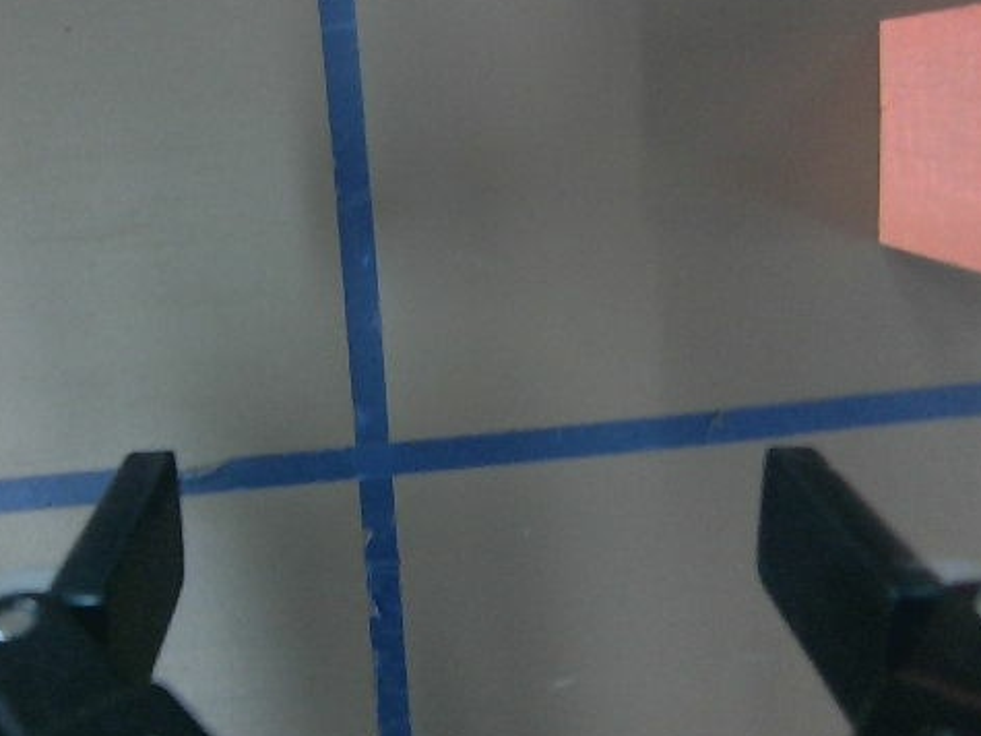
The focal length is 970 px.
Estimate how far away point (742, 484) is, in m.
0.285
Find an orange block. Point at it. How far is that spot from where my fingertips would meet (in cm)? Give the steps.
Where the fingertips would meet: at (468, 481), depth ≈ 15.9 cm
Orange block: at (963, 69), depth ≈ 23.4 cm
Forward = object depth - fingertip depth = 23.4 - 15.9 = 7.5 cm
Right of the fingertips ≈ 12.6 cm
Down from the fingertips ≈ -8.2 cm
Total distance = √(forward² + right² + down²) = √(7.5² + 12.6² + (-8.2)²) = 16.8 cm
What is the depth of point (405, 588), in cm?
28.5
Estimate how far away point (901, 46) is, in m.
0.259
